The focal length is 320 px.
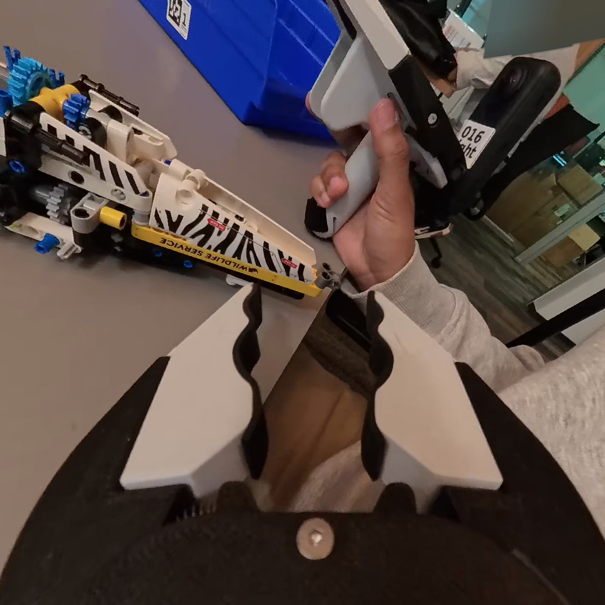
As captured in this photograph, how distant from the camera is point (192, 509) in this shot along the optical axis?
0.061m

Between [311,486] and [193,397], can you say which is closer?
[193,397]

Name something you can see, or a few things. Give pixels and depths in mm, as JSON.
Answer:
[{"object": "blue bin", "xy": [237, 24], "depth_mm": 309}, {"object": "part-built lego model", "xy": [114, 172], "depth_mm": 138}, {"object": "grey table", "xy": [65, 353], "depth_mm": 137}]

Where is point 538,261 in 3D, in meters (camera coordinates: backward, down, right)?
(-3.853, -0.506, 2.964)

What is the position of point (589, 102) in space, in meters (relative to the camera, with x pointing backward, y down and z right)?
(-4.268, -2.698, 3.903)

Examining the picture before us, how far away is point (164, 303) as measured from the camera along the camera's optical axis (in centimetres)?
17.4

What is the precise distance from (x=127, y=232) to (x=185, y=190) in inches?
1.44

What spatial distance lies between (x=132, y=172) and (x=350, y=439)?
0.186 meters

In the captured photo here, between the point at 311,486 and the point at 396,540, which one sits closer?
the point at 396,540

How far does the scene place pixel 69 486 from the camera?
61 millimetres

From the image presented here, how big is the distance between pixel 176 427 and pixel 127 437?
1.0 centimetres

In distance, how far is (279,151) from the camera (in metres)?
0.356

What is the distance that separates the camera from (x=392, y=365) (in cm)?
8.9

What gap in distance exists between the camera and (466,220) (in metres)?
3.348

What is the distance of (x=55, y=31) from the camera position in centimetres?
27.7

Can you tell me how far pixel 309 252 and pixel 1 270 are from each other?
14.0 cm

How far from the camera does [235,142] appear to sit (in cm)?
31.7

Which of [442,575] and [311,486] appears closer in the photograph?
[442,575]
